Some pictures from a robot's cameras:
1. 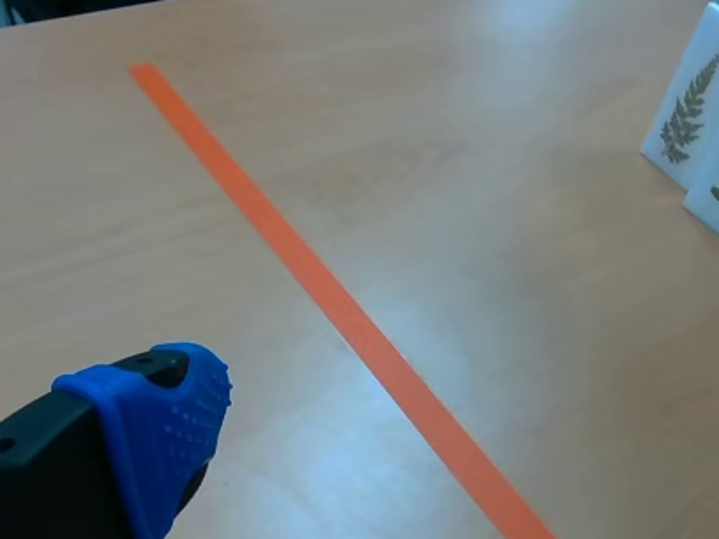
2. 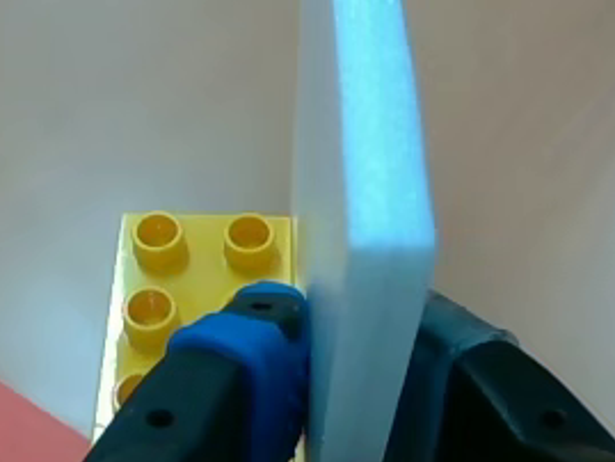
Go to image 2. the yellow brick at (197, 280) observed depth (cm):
16.7
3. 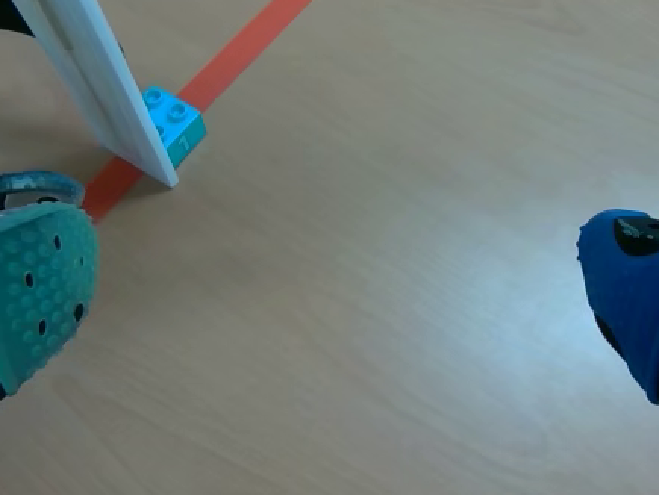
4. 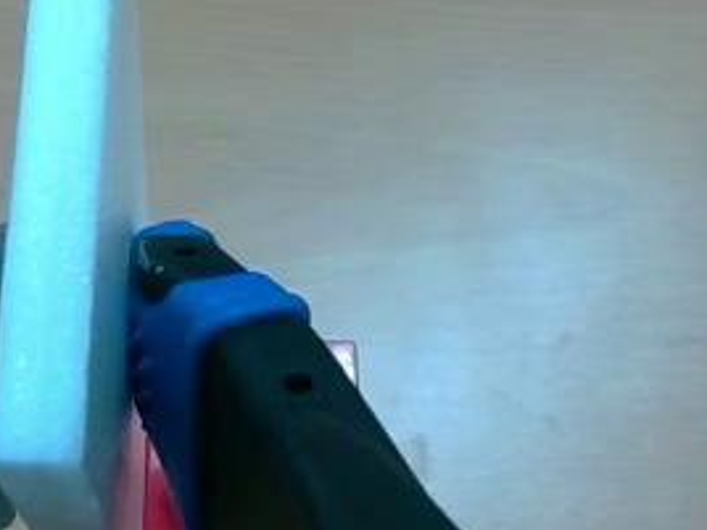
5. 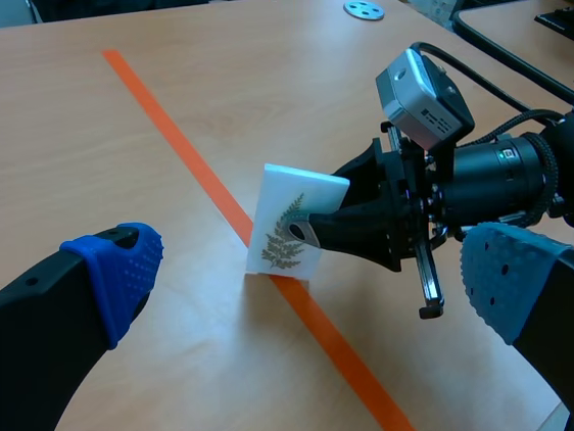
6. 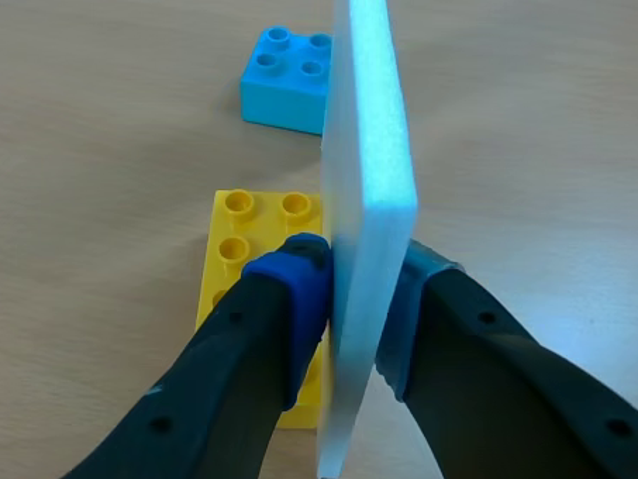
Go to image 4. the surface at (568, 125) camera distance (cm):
28.2
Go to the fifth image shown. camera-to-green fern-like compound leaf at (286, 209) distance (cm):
27.0
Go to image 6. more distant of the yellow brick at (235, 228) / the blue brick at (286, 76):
blue brick
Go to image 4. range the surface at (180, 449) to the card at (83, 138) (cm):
3.4
